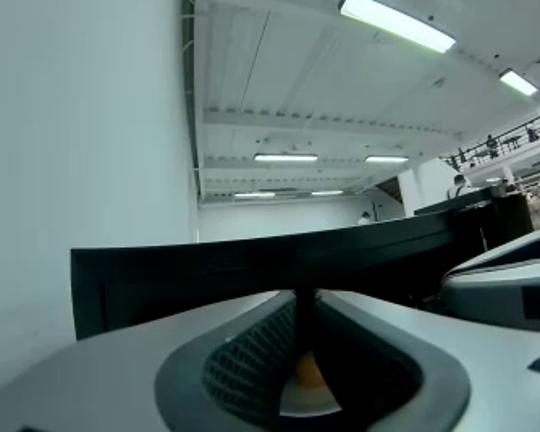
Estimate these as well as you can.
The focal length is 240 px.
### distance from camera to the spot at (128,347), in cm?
That's 7.1 centimetres.

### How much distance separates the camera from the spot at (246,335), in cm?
Approximately 8.7 centimetres.

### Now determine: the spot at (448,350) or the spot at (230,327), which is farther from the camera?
The spot at (230,327) is farther.

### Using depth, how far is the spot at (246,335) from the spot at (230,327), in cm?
About 0.7 centimetres apart.

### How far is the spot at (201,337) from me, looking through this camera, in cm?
I'd estimate 7.9 centimetres.

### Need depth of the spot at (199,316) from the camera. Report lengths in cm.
It's roughly 9.3 centimetres from the lens.

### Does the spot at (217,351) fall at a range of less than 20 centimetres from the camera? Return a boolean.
True

